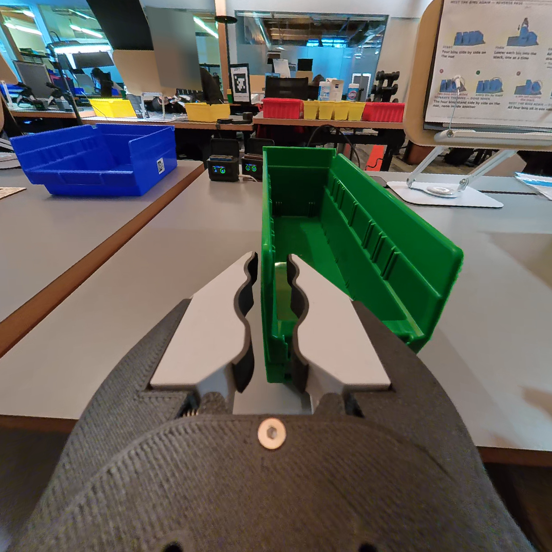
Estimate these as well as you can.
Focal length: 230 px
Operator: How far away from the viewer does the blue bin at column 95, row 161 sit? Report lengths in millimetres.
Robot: 613 mm
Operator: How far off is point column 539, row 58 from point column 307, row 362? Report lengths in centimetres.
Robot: 69.1 cm
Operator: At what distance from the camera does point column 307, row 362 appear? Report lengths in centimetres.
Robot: 7.0 cm
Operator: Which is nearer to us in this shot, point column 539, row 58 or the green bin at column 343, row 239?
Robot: The green bin at column 343, row 239
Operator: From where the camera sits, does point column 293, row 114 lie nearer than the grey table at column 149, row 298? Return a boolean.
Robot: False
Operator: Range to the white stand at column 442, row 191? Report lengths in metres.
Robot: 0.563 m
